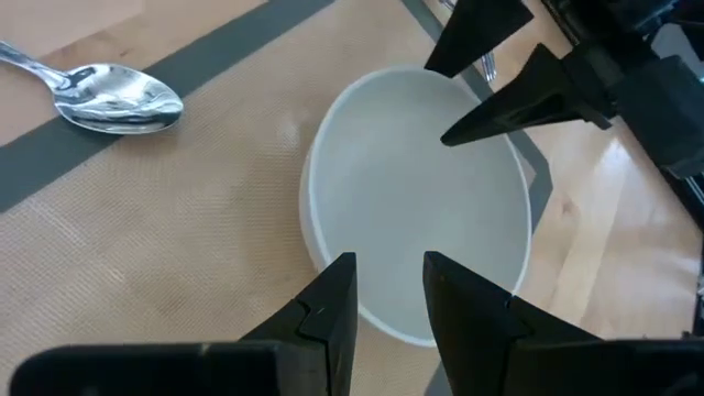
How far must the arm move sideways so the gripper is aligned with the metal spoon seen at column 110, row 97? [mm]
Left by 135 millimeters

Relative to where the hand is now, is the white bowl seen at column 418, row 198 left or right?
Right

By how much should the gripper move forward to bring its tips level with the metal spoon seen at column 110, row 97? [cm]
9.0 centimeters

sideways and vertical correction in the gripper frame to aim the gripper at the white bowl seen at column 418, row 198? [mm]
Right by 33 millimeters / down by 26 millimeters

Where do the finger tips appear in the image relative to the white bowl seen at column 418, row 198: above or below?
Below

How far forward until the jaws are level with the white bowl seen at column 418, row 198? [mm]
135 millimeters

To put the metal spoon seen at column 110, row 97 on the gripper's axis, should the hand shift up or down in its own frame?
Up

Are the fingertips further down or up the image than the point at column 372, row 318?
Up

